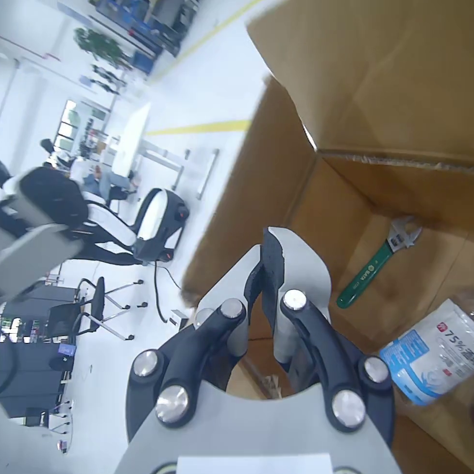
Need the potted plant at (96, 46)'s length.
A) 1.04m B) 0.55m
A
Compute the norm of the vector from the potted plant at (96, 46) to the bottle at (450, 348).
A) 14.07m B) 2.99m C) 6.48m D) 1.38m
C
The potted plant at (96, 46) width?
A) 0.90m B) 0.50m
B
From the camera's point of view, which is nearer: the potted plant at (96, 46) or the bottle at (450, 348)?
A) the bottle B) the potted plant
A
